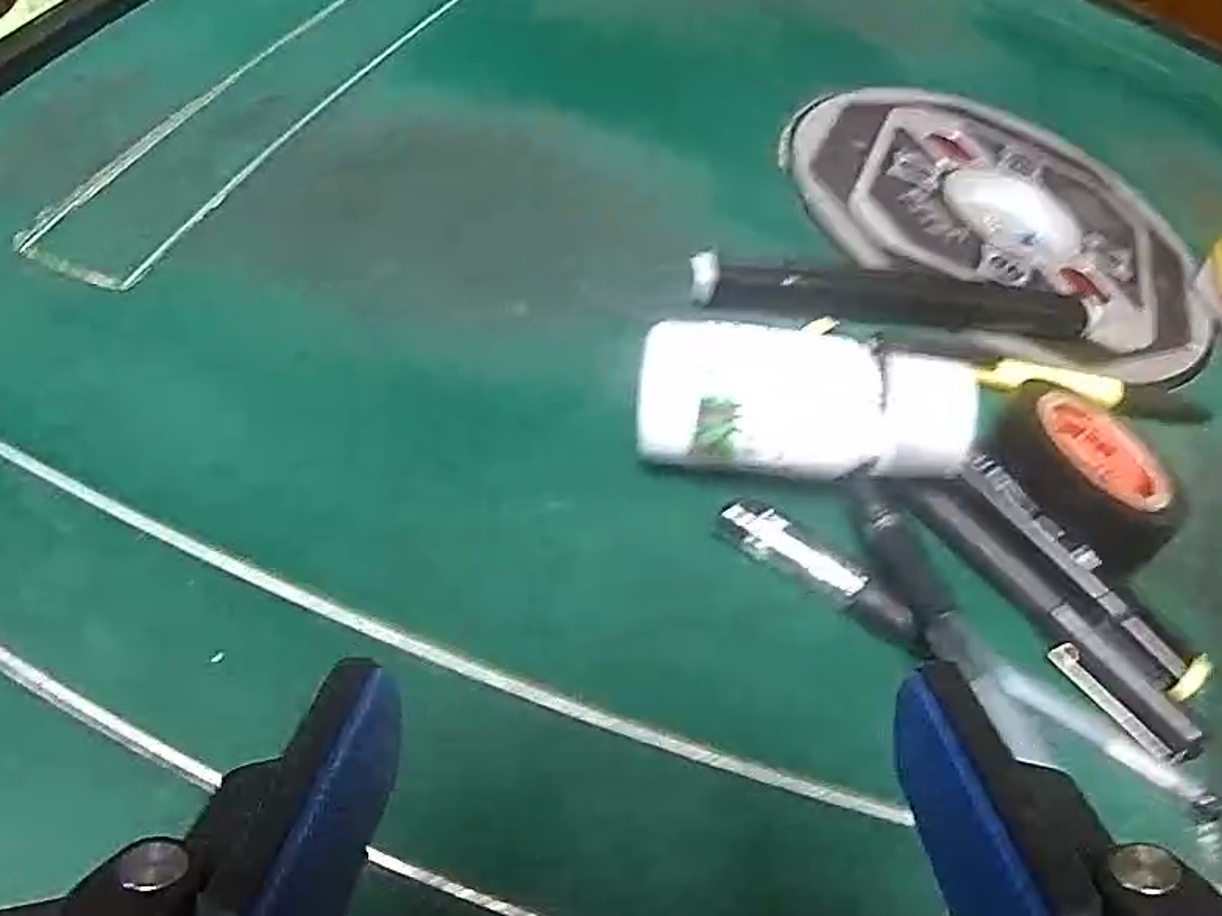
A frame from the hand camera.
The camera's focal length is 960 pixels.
Would the black tape roll survive a crop that discards the right half of the image? no
Does the black tape roll fall inside the left half of the frame? no
